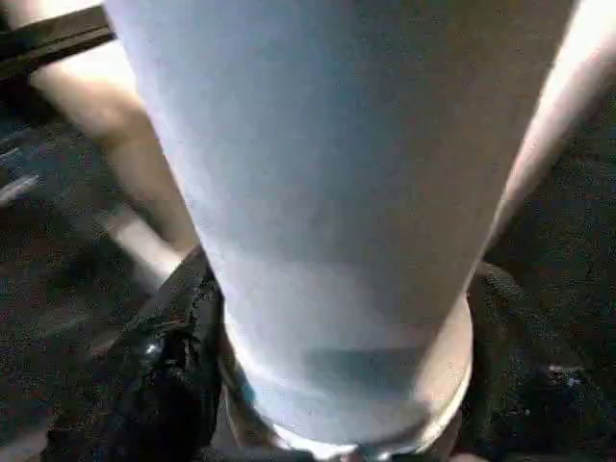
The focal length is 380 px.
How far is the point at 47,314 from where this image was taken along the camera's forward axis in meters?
0.17

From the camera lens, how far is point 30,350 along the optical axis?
0.16 metres

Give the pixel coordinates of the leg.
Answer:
(327,193)

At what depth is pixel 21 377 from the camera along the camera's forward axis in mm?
153
